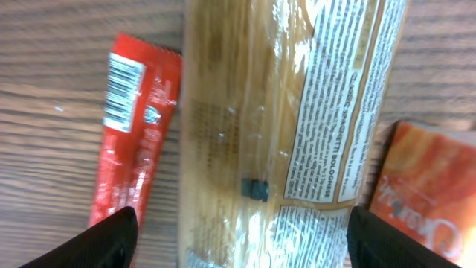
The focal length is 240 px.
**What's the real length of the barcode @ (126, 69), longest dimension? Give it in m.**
0.032

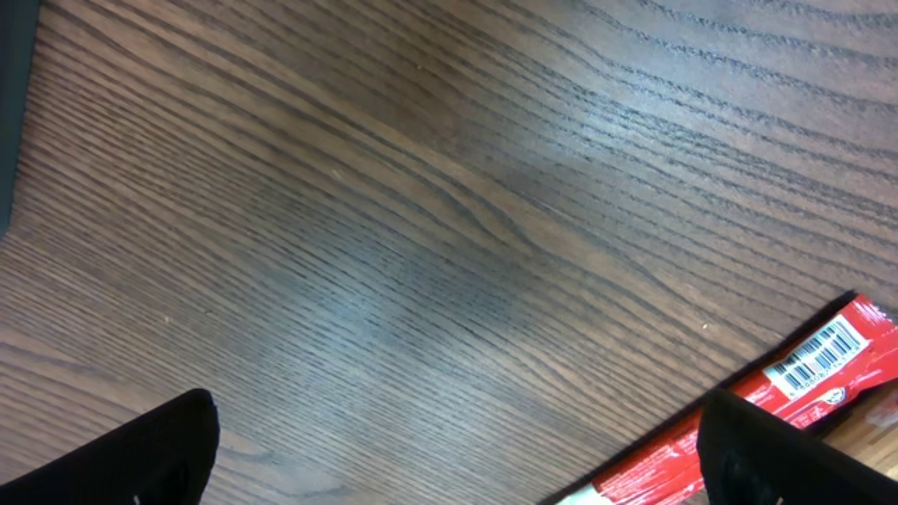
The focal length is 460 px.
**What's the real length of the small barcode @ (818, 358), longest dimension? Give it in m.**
0.033

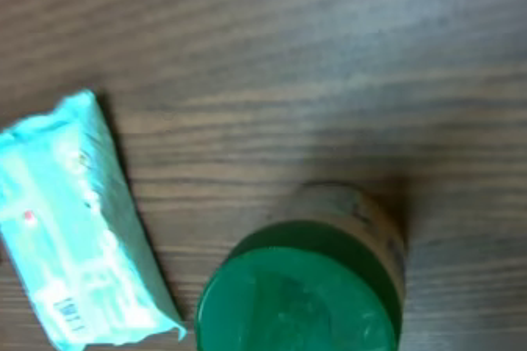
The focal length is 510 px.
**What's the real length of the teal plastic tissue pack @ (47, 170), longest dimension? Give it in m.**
0.122

